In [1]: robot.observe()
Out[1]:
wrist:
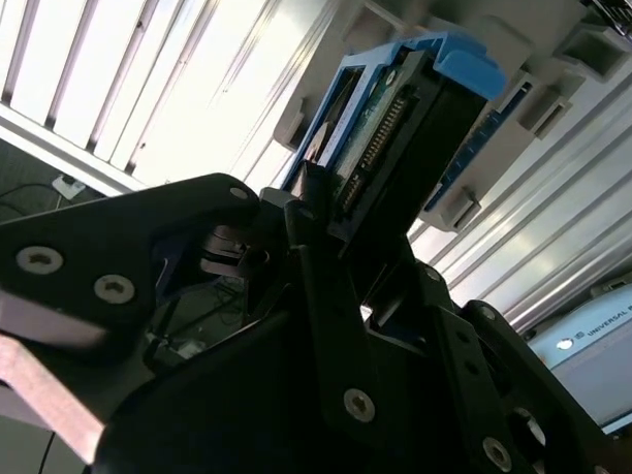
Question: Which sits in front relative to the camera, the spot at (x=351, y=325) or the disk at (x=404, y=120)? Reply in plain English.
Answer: The spot at (x=351, y=325) is in front.

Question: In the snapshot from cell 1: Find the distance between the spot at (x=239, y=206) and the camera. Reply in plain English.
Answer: It's roughly 10.5 centimetres from the lens.

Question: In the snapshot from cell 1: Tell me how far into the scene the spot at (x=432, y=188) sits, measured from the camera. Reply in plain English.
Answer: It's about 11.3 centimetres away.

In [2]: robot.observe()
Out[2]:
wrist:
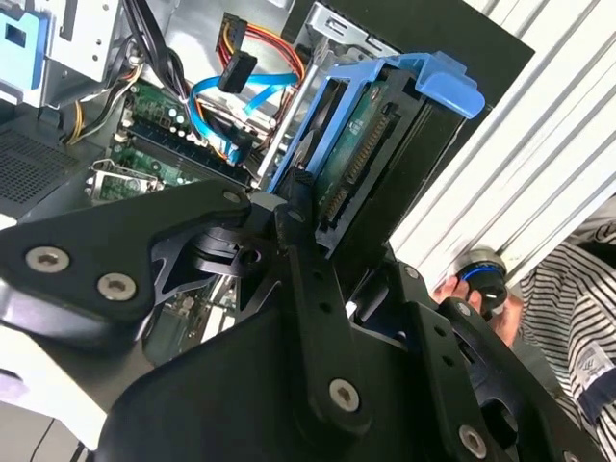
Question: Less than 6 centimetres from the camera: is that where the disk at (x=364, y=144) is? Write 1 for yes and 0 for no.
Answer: 0

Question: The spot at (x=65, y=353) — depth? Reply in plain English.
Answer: Maybe 6.2 centimetres.

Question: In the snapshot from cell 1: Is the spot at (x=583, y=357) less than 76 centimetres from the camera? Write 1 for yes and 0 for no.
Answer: 1

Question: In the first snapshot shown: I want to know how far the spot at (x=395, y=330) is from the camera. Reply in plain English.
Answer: It's about 11.9 centimetres away.

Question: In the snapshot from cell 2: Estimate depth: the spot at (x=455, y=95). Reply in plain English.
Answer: Maybe 10.4 centimetres.

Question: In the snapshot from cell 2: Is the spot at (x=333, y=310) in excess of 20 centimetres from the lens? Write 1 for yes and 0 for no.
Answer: 0

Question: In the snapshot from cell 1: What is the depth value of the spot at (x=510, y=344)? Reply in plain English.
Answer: Its depth is about 10.9 centimetres.

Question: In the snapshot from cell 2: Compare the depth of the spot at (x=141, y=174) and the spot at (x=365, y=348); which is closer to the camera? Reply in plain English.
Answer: Looks like the spot at (x=365, y=348).

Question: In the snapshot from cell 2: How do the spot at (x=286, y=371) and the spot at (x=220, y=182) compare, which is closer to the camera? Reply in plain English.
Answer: Looks like the spot at (x=286, y=371).

